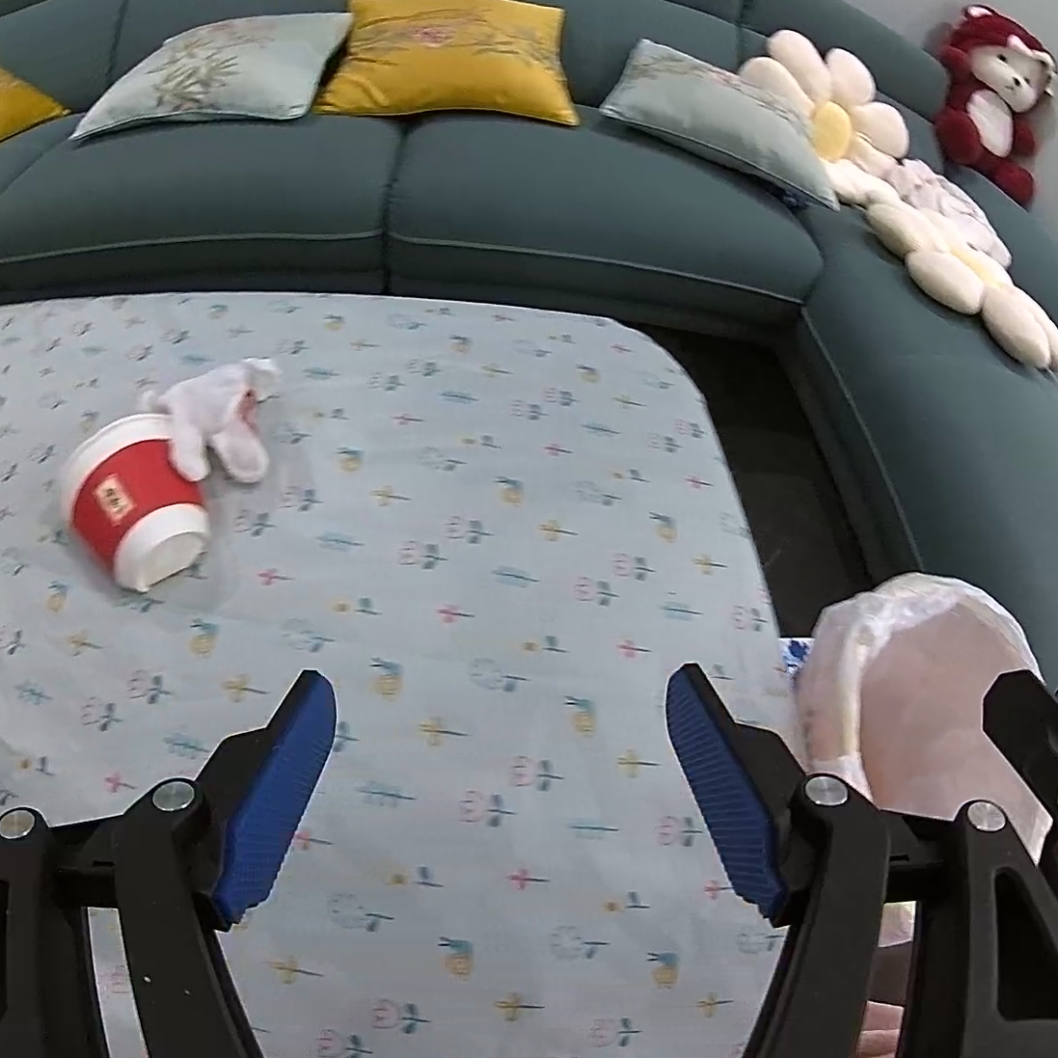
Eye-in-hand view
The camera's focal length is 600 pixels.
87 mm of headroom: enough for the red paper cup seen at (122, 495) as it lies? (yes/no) yes
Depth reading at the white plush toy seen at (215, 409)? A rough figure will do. 303 mm
